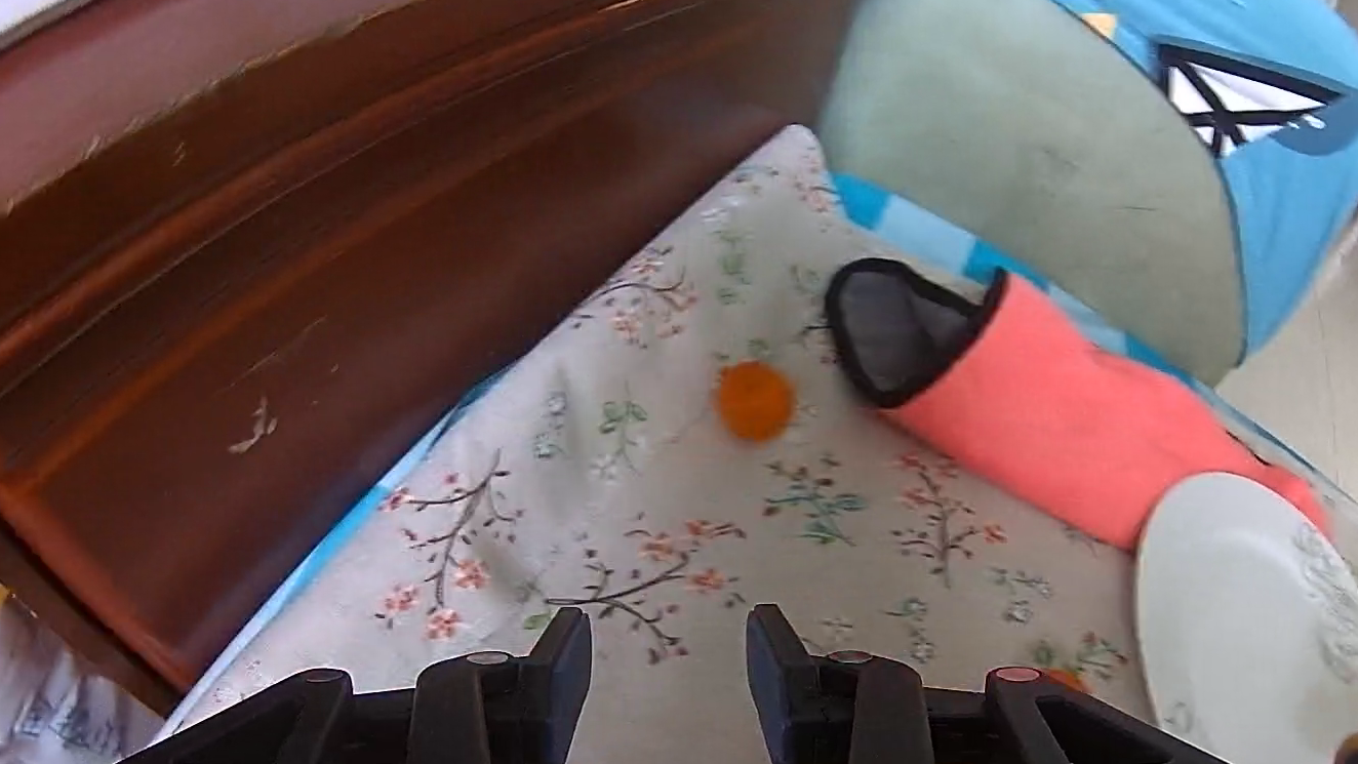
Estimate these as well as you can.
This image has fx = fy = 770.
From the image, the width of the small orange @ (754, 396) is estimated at 0.034 m.
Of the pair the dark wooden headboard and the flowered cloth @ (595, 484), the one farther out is the flowered cloth.
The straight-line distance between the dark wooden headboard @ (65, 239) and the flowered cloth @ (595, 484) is 0.199 m.
